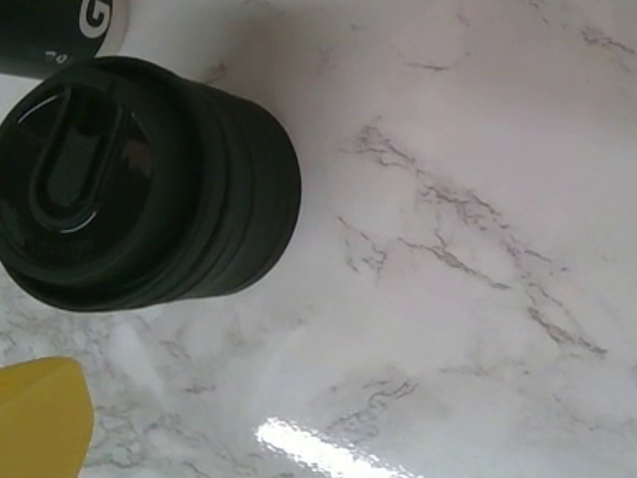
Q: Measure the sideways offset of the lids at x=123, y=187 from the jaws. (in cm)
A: left by 9 cm
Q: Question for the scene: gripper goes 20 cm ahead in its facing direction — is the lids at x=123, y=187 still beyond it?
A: no
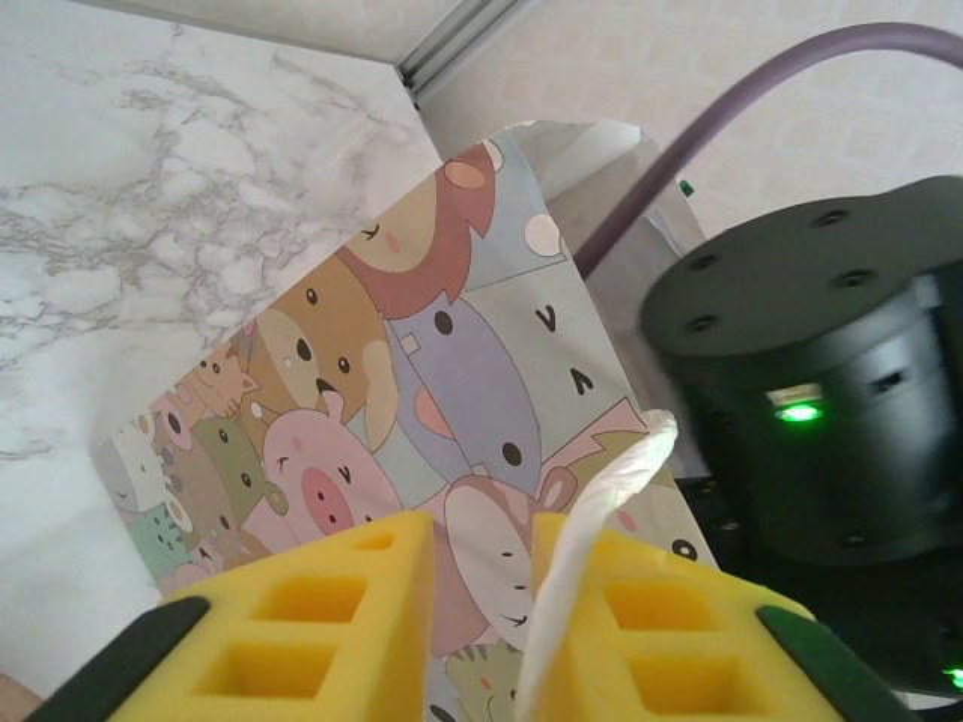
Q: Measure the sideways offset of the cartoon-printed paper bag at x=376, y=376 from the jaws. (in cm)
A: left by 3 cm
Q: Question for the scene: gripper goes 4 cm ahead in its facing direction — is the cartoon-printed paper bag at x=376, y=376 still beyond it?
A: yes
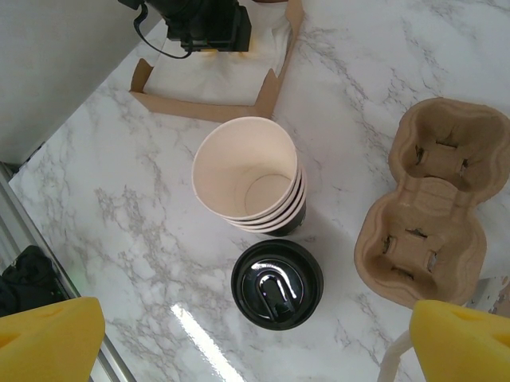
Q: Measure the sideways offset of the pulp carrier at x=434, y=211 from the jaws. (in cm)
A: right by 17 cm
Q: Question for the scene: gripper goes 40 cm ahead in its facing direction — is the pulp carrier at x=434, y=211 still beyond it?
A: no
